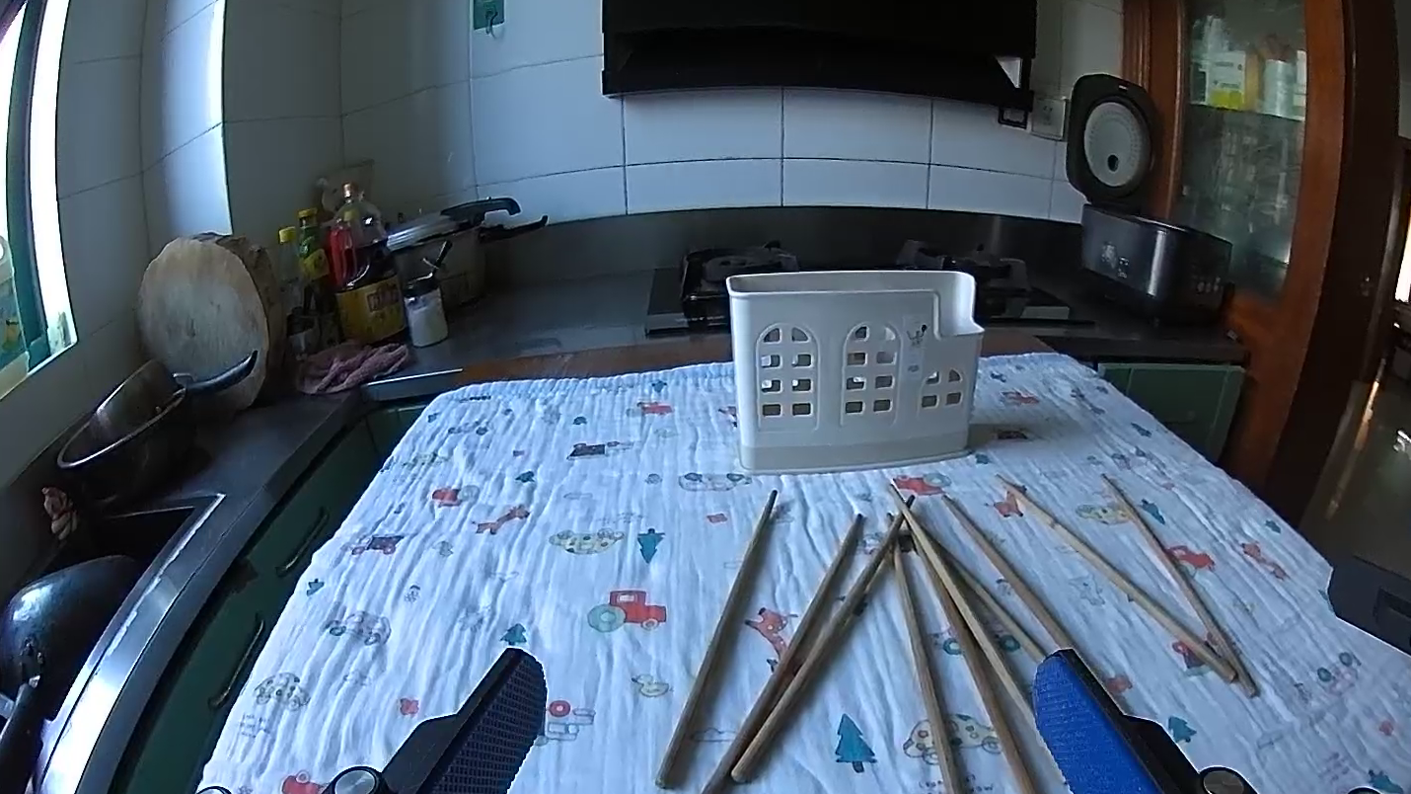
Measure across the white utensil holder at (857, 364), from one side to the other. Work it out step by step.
Physical span ≈ 15.5 cm
Edges: (853, 272), (861, 467)
Span in the image = √((861 − 853)² + (467 − 272)²) = 195 px
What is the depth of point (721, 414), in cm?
56.2
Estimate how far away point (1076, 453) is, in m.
0.502
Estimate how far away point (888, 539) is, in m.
0.377
